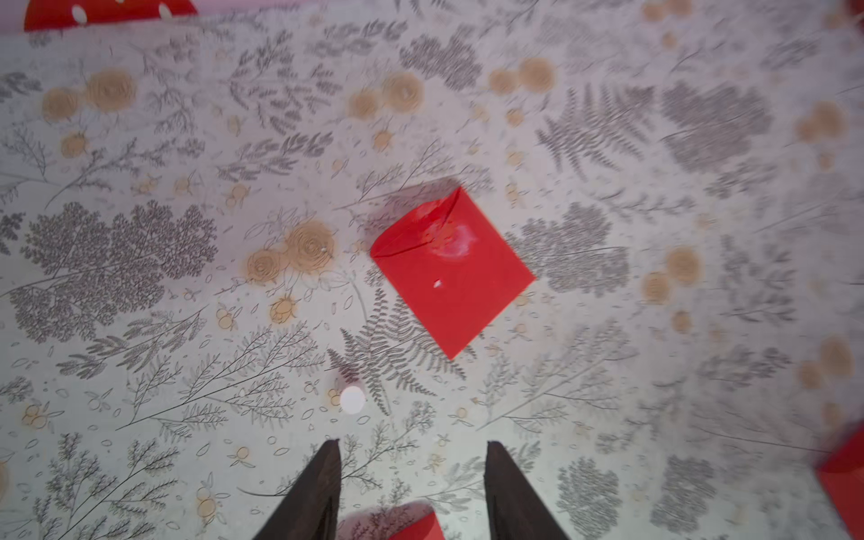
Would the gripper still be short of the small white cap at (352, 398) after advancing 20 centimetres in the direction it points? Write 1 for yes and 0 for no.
0

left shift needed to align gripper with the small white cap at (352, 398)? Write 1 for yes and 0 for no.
1

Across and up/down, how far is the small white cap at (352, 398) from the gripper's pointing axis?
left: 5.4 centimetres, down: 9.5 centimetres

